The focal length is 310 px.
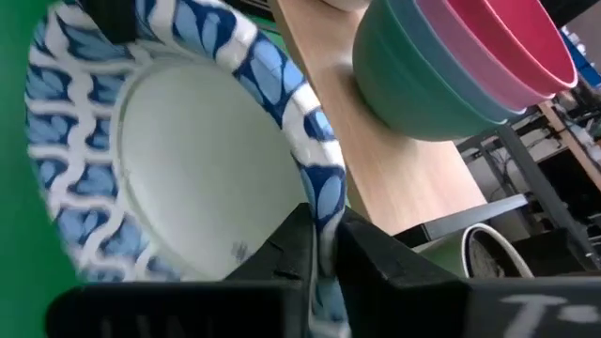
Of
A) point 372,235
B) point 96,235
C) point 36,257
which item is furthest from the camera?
point 36,257

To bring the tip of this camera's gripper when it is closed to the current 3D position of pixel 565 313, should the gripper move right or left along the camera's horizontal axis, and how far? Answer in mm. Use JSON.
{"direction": "right", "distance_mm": 21}

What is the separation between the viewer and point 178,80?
13.5 centimetres

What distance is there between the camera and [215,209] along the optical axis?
6.23 inches

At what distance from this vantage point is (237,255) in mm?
152

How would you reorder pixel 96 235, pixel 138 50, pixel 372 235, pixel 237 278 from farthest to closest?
pixel 96 235
pixel 138 50
pixel 372 235
pixel 237 278

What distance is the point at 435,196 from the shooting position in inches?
10.08

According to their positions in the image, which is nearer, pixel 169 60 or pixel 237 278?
pixel 237 278

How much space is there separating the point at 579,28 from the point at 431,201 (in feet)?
18.684

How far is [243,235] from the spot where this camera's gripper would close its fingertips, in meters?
0.058

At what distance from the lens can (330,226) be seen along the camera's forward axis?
0.295ft

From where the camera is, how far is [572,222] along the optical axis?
2068 mm

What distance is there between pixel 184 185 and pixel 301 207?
8.7 cm

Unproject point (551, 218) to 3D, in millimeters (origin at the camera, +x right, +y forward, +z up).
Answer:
(1796, 2134, -349)

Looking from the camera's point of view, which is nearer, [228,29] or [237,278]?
[237,278]

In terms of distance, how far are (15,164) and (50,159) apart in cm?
12.2

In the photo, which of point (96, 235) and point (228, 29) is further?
point (96, 235)

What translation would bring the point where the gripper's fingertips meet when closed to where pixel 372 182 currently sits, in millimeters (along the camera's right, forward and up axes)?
(42, 106, 9)

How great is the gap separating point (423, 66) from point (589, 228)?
2812 mm

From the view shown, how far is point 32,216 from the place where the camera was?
0.707 ft

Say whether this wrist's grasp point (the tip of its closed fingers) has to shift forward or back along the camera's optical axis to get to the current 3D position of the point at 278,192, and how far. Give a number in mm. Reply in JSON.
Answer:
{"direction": "forward", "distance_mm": 24}

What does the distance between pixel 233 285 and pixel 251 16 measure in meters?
0.548

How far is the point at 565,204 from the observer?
7.295 ft

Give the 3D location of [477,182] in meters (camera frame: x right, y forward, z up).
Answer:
(1.671, 2.822, -0.126)

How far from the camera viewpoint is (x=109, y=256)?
0.153 meters

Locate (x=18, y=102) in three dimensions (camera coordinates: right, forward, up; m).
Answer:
(-0.228, 0.246, 0.054)

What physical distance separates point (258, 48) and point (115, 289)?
74 millimetres
